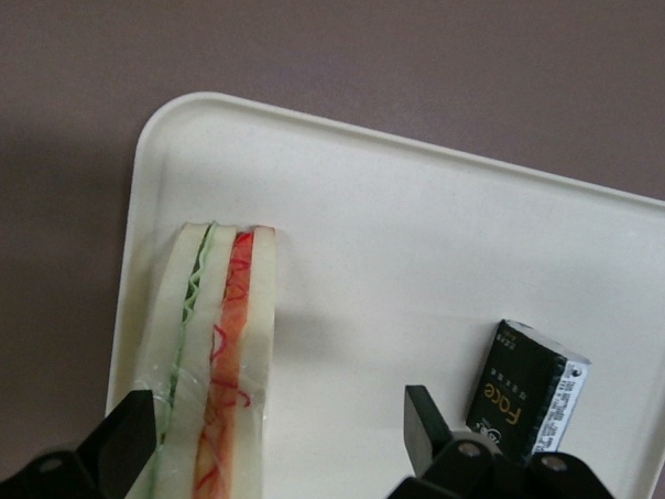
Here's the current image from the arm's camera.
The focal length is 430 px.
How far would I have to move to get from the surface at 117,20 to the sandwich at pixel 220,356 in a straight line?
It comes to 15.8 cm.
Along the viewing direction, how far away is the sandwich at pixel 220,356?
Looks like 16.8 cm.
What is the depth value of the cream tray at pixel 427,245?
Approximately 24.6 cm.
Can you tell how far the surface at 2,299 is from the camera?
That's 20.8 cm.
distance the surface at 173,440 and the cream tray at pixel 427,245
That's roughly 16.2 cm.
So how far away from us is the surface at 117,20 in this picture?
About 19.5 cm.
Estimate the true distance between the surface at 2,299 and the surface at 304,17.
About 20.1 cm, straight-line.
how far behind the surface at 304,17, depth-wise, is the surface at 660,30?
Approximately 4.0 cm.
